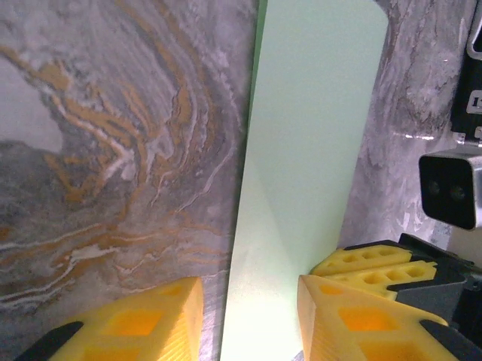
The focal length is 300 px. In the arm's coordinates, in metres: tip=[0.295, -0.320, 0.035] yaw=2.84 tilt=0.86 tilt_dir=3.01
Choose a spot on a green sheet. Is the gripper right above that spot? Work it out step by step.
Green sheet: at (321, 47)
Spot straight below the gripper: (207, 268)
Error right in the picture ≈ 0.066 m
Error up in the picture ≈ 0.078 m
Picture right, in the arm's axes = (cos(yaw), sin(yaw)) = (cos(2.84), sin(2.84)) = (-0.955, 0.297)
Picture up, in the arm's axes = (-sin(yaw), cos(yaw)) = (-0.297, -0.955)
Move = error right * picture right + error up * picture up = 0.066 * (-0.955, 0.297) + 0.078 * (-0.297, -0.955) = (-0.086, -0.055) m
Goal = tip + move = (0.295, -0.320) + (-0.086, -0.055) = (0.209, -0.375) m
Distance to move = sqrt((-0.086)^2 + (-0.055)^2) = 0.102 m
Lined up (within 0.02 m)? 0.102 >= 0.02, so no
